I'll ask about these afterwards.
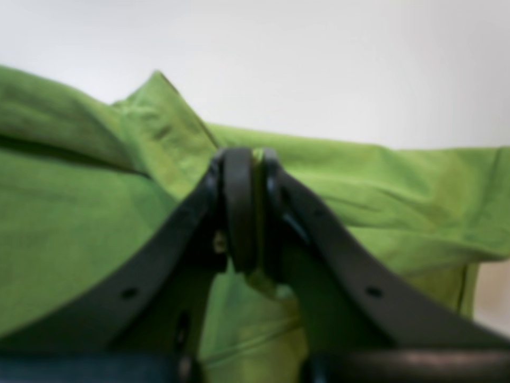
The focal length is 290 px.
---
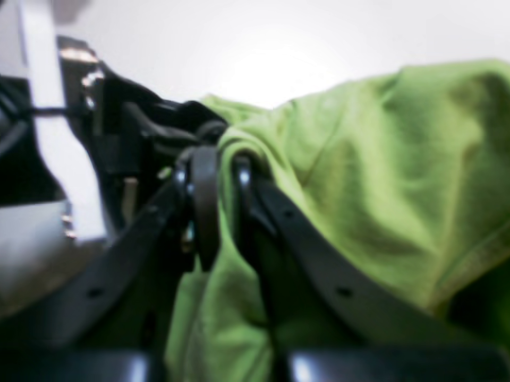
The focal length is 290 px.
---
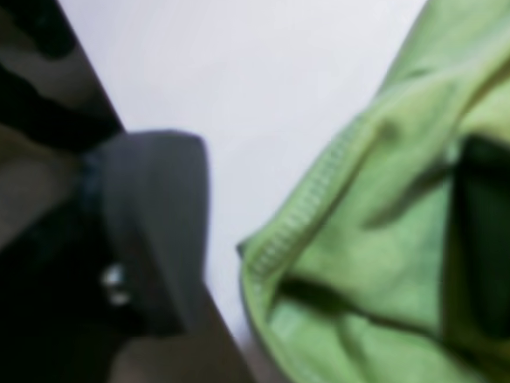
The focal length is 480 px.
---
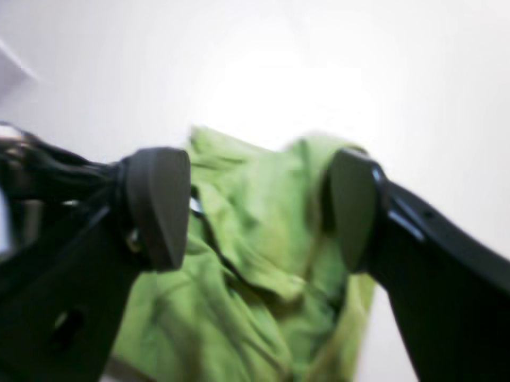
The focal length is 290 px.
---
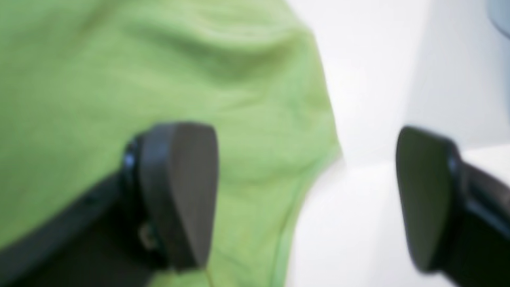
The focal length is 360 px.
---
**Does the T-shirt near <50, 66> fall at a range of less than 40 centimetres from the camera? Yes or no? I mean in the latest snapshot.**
Yes.

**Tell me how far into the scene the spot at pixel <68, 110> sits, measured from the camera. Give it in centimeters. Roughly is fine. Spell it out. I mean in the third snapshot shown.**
One hundred thirteen centimetres.

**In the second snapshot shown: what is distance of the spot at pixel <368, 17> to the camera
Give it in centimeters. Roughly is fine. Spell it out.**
Twenty-four centimetres.

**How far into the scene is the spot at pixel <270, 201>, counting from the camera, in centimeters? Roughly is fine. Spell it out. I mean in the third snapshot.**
Seventeen centimetres.

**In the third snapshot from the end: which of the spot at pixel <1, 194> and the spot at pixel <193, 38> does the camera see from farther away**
The spot at pixel <1, 194>.

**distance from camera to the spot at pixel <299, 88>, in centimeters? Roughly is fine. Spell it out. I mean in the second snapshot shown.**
Twenty-two centimetres.

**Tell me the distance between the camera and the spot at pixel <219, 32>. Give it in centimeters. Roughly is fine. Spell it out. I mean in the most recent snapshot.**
Twenty-five centimetres.

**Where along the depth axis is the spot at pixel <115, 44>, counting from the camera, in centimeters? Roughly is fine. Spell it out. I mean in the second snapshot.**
Twenty-four centimetres.

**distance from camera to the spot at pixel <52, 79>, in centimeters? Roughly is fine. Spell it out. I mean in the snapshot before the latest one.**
Thirty-one centimetres.

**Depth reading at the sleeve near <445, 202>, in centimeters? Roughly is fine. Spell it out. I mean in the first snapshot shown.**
Fifteen centimetres.

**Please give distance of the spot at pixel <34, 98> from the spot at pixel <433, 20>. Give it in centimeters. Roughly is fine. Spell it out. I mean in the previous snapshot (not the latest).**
Forty-five centimetres.

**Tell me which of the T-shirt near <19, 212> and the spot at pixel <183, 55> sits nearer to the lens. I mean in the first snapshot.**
The T-shirt near <19, 212>.

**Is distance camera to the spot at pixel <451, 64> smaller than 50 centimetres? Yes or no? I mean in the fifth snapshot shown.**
Yes.

